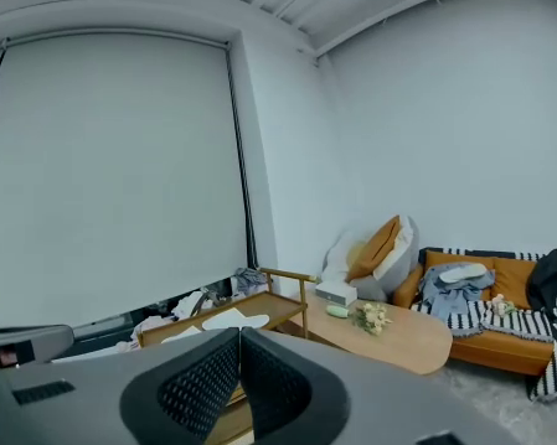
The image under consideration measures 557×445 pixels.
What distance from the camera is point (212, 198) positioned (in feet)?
3.95

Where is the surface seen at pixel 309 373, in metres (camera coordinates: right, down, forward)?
(0.013, 0.054, 0.056)

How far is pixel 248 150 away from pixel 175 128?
20.55 inches

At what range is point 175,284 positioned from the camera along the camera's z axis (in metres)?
1.00

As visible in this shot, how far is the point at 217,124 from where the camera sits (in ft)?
4.05

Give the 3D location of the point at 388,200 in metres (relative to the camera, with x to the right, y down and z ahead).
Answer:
(0.980, -0.206, 1.599)

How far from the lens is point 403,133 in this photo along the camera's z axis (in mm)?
1414

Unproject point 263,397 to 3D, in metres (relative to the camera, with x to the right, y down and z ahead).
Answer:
(-0.004, 0.087, 0.071)

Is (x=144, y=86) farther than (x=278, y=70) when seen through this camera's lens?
No

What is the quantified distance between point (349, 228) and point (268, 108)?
127.7 cm

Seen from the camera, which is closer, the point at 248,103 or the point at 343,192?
the point at 248,103

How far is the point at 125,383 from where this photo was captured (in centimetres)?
3.5

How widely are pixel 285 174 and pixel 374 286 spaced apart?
93.1 centimetres

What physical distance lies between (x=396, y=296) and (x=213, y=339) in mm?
1304

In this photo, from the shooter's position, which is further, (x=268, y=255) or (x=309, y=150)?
(x=309, y=150)

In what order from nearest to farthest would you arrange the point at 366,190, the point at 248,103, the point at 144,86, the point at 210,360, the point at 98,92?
the point at 210,360
the point at 98,92
the point at 144,86
the point at 248,103
the point at 366,190

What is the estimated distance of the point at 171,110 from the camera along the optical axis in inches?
39.22

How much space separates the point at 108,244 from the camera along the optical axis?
2.409ft

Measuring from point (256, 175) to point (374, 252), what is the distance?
0.93 metres

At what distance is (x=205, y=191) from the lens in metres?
1.16

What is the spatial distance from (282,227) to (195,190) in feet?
2.05

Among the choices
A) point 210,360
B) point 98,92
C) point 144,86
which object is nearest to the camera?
point 210,360

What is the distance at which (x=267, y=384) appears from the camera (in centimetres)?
7.0
